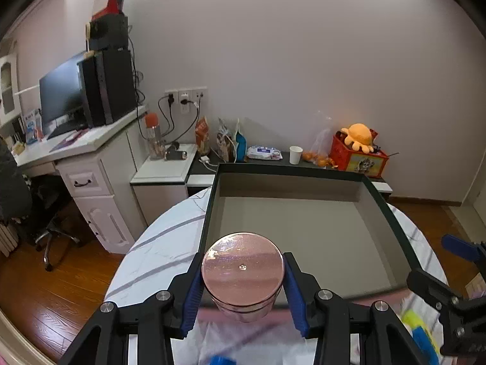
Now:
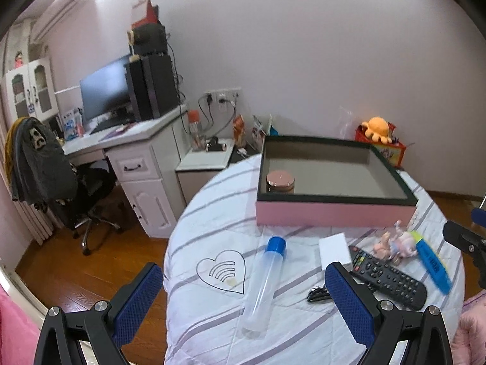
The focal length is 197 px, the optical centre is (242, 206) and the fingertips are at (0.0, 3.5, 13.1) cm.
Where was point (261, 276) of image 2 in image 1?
out of view
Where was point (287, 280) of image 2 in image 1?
out of view
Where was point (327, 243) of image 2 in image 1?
[294, 363]
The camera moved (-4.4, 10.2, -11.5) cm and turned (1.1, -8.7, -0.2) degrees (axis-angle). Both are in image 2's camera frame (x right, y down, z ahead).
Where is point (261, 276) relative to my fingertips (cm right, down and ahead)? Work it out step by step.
Same point in image 1: out of view, so can't triangulate
Depth by eye ≈ 23.2 cm
Right of the camera ≈ 2.4 cm
Down from the camera ≈ 8.6 cm
Offset = (right, down, depth) - fingertips = (2.4, 8.6, 23.2) - (0.0, 3.5, 13.1) = (2.4, 5.1, 10.1) cm
Between the fingers? no
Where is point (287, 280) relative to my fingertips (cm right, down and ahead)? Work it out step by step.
Same point in image 1: out of view, so can't triangulate
Depth by eye ≈ 22.6 cm
Right of the camera ≈ 5.7 cm
Down from the camera ≈ 9.0 cm
Offset = (right, down, depth) - fingertips = (5.7, 9.0, 22.6) - (0.0, 3.5, 13.1) = (5.7, 5.5, 9.5) cm
Between the fingers? no
